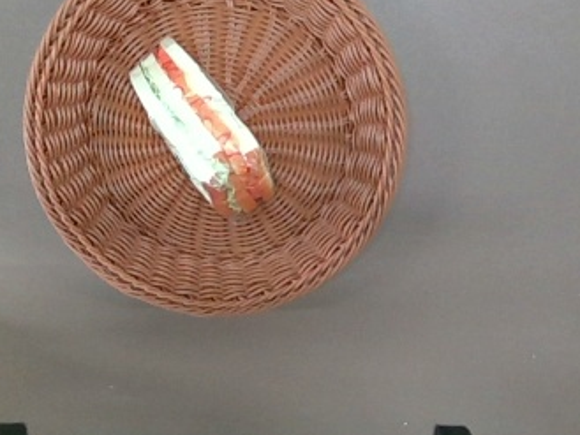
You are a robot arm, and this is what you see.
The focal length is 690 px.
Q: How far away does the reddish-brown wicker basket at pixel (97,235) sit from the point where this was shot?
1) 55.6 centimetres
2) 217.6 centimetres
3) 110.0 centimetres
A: 1
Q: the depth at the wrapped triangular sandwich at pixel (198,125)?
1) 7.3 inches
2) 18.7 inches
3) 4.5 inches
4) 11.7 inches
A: 2
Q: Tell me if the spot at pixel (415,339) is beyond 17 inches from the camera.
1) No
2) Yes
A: 2
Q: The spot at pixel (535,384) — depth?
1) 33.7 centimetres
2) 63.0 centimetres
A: 2
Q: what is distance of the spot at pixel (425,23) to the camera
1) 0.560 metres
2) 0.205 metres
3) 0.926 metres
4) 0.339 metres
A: 1
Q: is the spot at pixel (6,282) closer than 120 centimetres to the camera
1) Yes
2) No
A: 1
